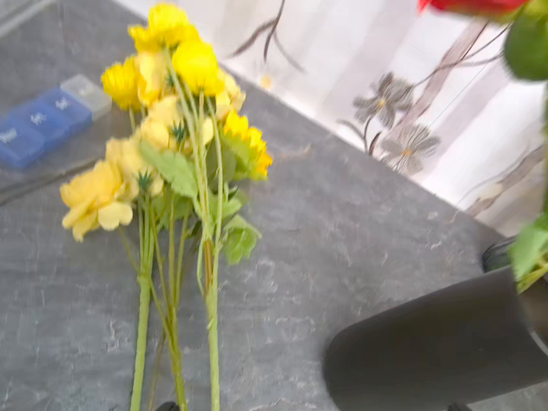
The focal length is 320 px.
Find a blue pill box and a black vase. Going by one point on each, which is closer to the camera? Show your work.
Blue pill box: at (36, 127), depth ~ 29.0 cm
Black vase: at (477, 341), depth ~ 21.1 cm
Depths: 21.1 < 29.0
Closer: black vase
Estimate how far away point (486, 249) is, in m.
0.613
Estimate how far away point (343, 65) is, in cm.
50.7
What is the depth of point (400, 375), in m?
0.258
